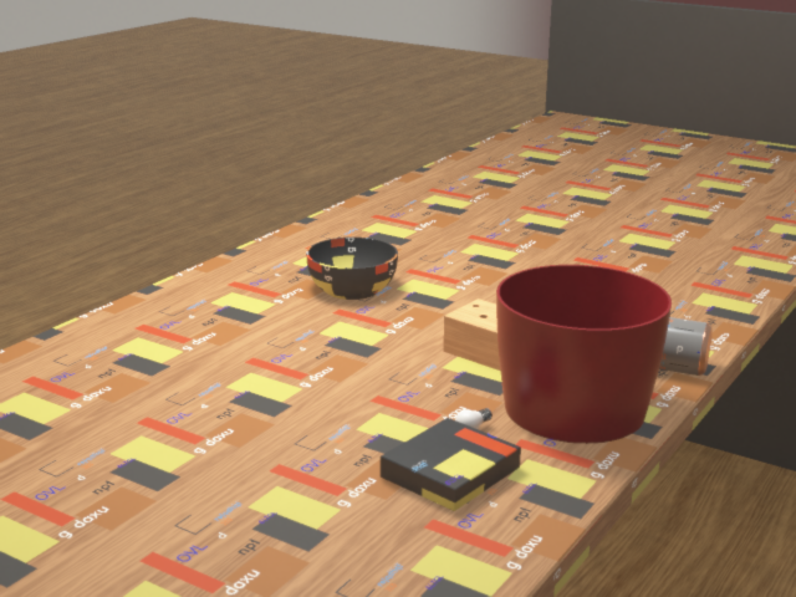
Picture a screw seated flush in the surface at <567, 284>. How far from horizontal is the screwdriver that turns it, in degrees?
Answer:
About 4 degrees
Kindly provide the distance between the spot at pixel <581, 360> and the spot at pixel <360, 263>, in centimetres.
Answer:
About 46 cm
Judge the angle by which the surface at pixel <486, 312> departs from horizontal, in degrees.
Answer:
About 1 degree
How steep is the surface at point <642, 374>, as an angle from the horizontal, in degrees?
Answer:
About 83 degrees
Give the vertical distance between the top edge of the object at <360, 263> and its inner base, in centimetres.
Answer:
About 4 cm
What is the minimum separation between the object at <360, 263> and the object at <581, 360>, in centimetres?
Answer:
About 24 cm
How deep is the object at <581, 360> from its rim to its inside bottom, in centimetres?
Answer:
About 11 cm
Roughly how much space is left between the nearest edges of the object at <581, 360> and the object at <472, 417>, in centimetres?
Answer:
About 2 cm
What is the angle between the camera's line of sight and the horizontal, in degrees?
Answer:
About 22 degrees
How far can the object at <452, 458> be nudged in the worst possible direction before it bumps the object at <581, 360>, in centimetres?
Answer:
About 5 cm
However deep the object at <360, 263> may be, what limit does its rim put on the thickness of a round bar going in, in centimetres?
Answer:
About 10 cm
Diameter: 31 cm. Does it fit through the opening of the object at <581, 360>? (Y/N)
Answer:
N
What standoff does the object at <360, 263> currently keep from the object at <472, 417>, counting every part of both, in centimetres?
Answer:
About 29 cm
